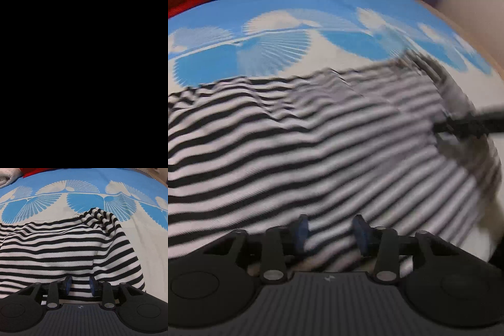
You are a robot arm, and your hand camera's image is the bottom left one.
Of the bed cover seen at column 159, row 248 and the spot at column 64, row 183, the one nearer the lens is the bed cover seen at column 159, row 248.
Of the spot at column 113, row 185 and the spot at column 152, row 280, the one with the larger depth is the spot at column 113, row 185.
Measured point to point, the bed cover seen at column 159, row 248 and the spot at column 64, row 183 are 50.8 cm apart.
